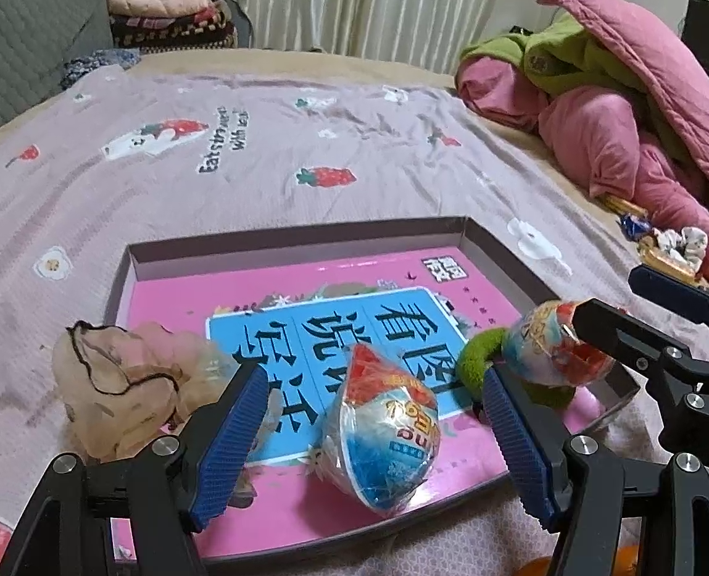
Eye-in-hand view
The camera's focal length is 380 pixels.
<question>Next, the distance between pixel (643, 4) and pixel (328, 31). Report lengths in meters. Digits only.</question>
<answer>2.292</answer>
<question>Locate a blue wrapped snack cup and estimate the distance from the camera (meters).</question>
<answer>(385, 438), 0.140 m</answer>
<question>If I'm looking through this camera, how far away is pixel (334, 81) in meters? Digits only.</question>
<answer>0.843</answer>
<question>Where in the image can you see a beige sheer scrunchie?</question>
<answer>(120, 389)</answer>
